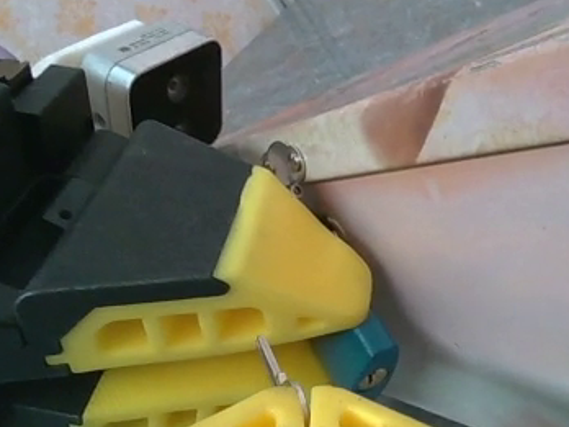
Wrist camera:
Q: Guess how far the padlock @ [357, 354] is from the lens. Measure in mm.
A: 143 mm.
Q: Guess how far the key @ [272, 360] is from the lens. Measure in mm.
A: 138 mm.
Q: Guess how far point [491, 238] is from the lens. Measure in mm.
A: 116 mm.
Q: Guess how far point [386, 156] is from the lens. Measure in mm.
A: 128 mm.
